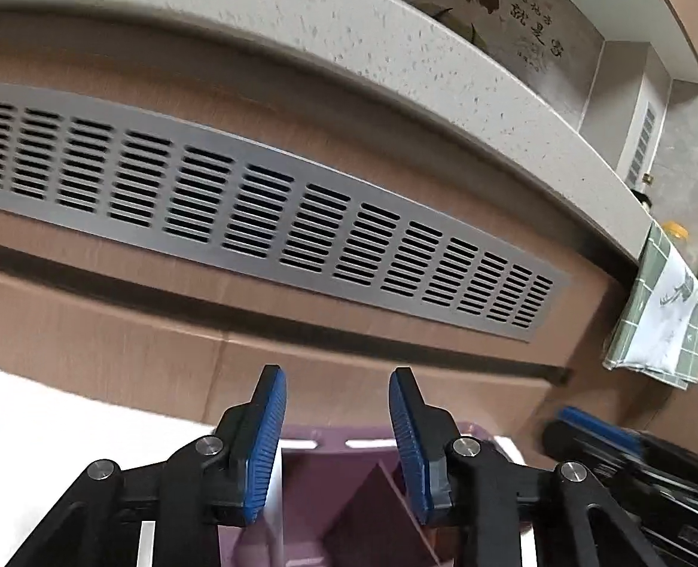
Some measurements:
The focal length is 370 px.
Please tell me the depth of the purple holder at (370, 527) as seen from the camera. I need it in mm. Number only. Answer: 178
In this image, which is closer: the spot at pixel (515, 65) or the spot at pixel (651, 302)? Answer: spot at pixel (651, 302)
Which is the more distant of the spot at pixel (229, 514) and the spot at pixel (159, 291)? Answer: spot at pixel (159, 291)
